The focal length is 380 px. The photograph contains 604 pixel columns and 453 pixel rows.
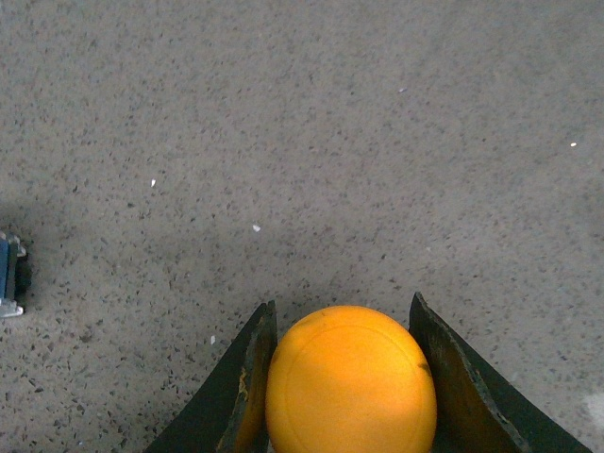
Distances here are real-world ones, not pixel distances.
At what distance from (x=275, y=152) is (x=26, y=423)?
0.169m

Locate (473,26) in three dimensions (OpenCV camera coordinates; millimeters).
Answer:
(149, -178, 323)

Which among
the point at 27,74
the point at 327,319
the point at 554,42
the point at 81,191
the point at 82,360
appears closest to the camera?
the point at 327,319

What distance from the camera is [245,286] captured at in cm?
18.3

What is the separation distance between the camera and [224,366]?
7.3cm

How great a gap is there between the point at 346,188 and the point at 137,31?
0.555ft

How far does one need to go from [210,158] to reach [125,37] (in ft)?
0.346

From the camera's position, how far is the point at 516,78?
0.302 m

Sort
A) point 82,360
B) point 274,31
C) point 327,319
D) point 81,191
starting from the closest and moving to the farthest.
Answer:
point 327,319 < point 82,360 < point 81,191 < point 274,31

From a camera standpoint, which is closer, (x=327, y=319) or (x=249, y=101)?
(x=327, y=319)

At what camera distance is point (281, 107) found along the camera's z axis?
23.8 centimetres

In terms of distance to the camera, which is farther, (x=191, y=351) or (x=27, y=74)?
(x=27, y=74)

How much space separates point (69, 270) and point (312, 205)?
123mm

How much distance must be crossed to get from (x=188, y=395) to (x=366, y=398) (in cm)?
10.9

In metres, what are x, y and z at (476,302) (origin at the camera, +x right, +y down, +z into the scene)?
(0.095, 0.038, 0.204)

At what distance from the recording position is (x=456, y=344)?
0.077 m

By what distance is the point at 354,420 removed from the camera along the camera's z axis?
0.239ft

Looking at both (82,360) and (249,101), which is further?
(249,101)

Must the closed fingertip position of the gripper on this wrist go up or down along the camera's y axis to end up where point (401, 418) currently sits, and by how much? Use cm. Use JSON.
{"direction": "down", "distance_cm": 1.8}

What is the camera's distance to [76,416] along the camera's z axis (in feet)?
0.480

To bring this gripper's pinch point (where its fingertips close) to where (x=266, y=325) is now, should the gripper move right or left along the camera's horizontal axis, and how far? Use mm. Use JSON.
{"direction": "left", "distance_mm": 18}

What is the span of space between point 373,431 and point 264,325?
3.1 cm

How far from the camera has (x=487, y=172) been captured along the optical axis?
24.8 cm

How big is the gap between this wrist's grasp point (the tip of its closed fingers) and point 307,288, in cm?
8.8

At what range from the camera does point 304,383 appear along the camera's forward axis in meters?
0.077

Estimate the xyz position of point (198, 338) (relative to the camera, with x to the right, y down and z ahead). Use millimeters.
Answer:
(-46, 48, 168)

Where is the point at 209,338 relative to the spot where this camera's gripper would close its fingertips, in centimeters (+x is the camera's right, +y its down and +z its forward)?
(-5.2, 2.9, 6.7)
